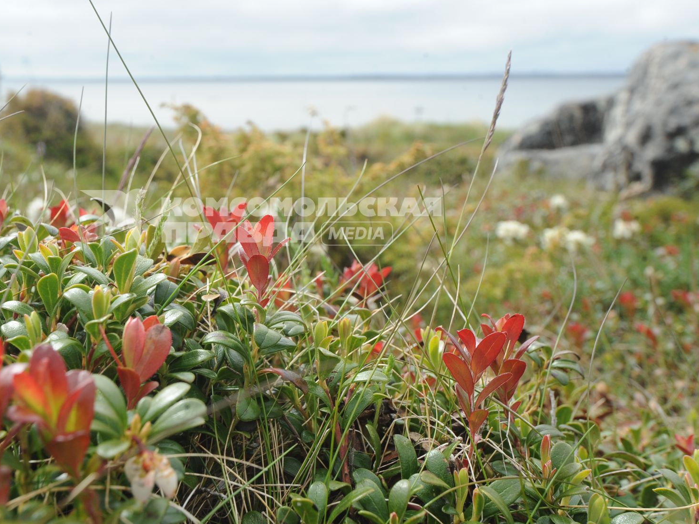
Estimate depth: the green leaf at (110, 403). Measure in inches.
Its depth is about 7.9 in.
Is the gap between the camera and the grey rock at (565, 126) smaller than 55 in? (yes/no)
no
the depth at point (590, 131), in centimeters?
The depth is 286.1 cm.
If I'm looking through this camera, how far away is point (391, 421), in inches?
It's about 11.7 in away.
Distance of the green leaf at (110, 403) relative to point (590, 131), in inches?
119.3 in or so.
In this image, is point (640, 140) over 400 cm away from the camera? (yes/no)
no
